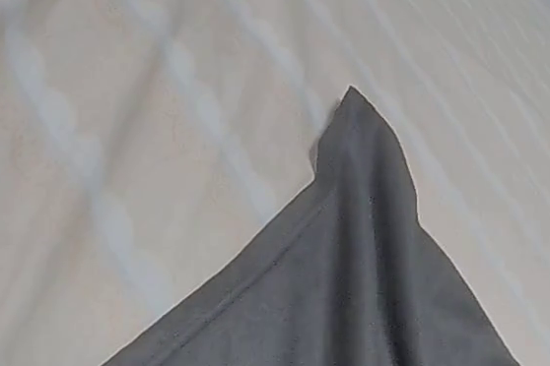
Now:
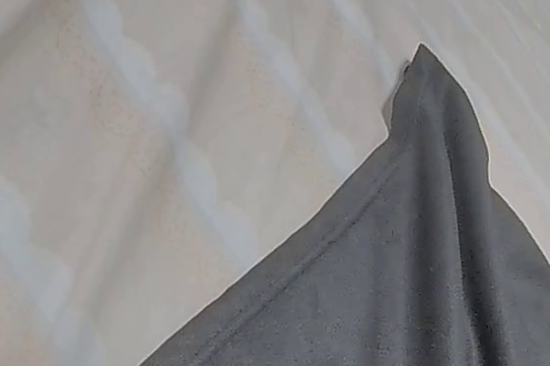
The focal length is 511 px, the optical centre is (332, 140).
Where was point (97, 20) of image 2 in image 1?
[21, 69]
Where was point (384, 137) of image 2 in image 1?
[310, 179]
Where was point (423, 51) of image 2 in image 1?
[352, 93]
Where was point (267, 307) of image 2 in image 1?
[178, 352]
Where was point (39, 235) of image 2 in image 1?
out of view
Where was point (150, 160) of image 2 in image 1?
[66, 210]
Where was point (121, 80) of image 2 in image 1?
[42, 130]
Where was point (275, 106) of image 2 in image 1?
[196, 153]
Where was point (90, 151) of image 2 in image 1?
[8, 201]
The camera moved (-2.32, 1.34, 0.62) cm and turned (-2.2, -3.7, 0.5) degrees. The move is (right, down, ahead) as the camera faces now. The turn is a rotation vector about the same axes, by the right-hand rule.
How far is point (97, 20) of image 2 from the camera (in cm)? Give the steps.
Same point in image 1: (21, 69)
Lens distortion: too large to triangulate
Depth ≈ 20.1 cm
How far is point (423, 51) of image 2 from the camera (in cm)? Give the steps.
Same point in image 1: (352, 93)
Lens distortion: small
Corrected for the turn = (352, 93) rotated by (2.2, 3.7, -0.5) degrees = (385, 73)
Parallax in x = 385 - 423 = -38 px
Pixels from centre = 385 - 332 = 53 px
Depth = (focal length * move right - pixels from centre * move ahead) / parallax = (511 * (-2.32) - 53 * 0.62) / (-38) = (-1185.52 - 32.86) / (-38) = -1218.38 / (-38) = 32.1 cm
